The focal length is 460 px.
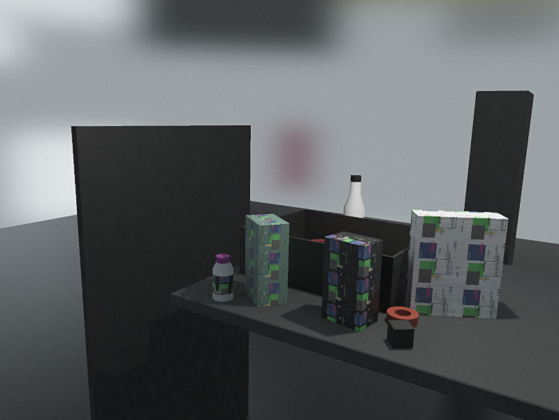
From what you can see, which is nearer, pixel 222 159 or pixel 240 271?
pixel 240 271

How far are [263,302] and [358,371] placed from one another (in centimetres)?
149.0

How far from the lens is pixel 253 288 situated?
0.974 metres

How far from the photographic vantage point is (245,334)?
181.9 centimetres

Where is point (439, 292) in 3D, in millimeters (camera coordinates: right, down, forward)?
(320, 166, 919)

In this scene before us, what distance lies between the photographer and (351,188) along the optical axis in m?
1.297

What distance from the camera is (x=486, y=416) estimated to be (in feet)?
6.318

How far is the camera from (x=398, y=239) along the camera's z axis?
1211mm

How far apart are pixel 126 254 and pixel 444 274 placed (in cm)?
82.9

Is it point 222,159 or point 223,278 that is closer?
point 223,278

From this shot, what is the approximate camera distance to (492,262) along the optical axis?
0.898m

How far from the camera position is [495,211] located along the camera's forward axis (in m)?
2.096

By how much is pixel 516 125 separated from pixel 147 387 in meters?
1.799

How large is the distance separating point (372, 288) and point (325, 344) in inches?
5.51

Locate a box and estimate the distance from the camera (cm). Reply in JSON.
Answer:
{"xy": [351, 279], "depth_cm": 84.9}

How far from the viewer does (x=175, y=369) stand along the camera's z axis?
1.491m

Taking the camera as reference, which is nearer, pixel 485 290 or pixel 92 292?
pixel 485 290

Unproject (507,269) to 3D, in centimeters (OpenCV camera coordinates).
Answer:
(61.5, 15.9, 123.6)

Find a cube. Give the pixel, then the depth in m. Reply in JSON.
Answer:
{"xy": [400, 334], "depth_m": 0.790}
